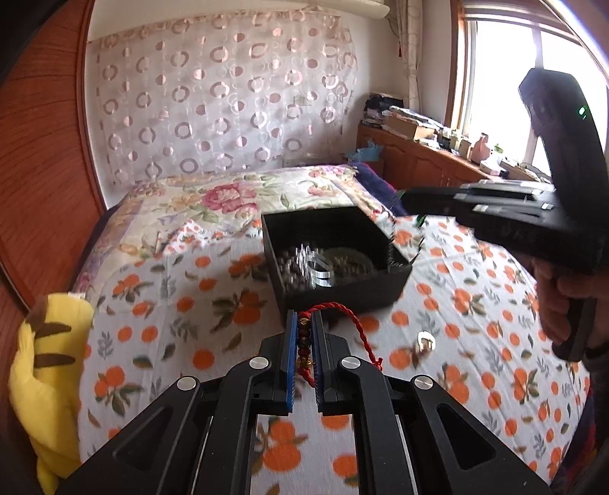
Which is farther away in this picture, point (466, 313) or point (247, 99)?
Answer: Point (247, 99) lies farther out.
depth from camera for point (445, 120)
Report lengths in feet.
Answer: Around 4.8 feet.
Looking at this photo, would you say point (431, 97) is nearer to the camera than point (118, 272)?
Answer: No
